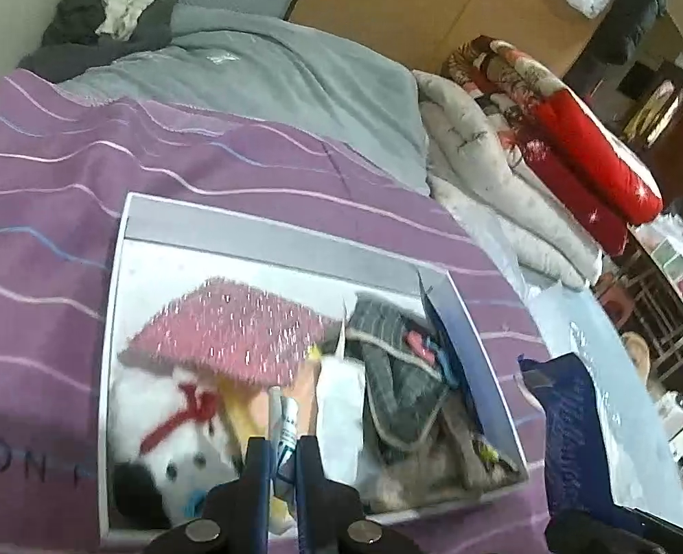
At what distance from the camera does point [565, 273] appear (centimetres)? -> approximately 97.8 cm
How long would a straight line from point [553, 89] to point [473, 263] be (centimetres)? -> approximately 47.5 cm
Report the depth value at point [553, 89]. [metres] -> approximately 0.659 m
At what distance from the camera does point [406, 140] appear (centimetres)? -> approximately 77.6 cm
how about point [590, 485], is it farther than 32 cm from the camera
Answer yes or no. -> no
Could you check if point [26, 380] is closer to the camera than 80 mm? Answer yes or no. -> no
